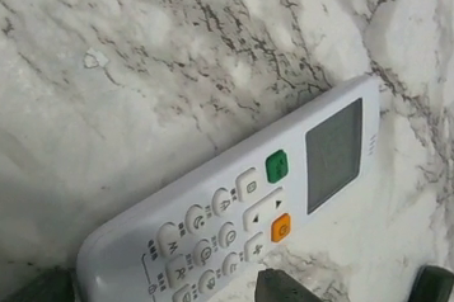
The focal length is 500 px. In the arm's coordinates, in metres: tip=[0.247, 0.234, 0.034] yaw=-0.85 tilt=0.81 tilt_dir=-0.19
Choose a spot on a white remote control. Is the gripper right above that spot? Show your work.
White remote control: pixel (151, 264)
Spot straight below the gripper: (153, 275)
Error right in the image ≈ 0.000 m
Error up in the image ≈ 0.004 m
Image right, in the arm's axes = (cos(yaw), sin(yaw)) = (cos(-0.85), sin(-0.85)) = (0.660, -0.751)
Image up, in the arm's axes = (-sin(yaw), cos(yaw)) = (0.751, 0.660)
Move = error right * image right + error up * image up = 0.000 * (0.660, -0.751) + 0.004 * (0.751, 0.660) = (0.003, 0.003) m
New position = tip + move = (0.247, 0.234) + (0.003, 0.003) = (0.250, 0.237) m
Length of the move = sqrt(0.003^2 + 0.003^2) = 0.004 m
Lined up (within 0.02 m)? 0.004 < 0.02, so yes
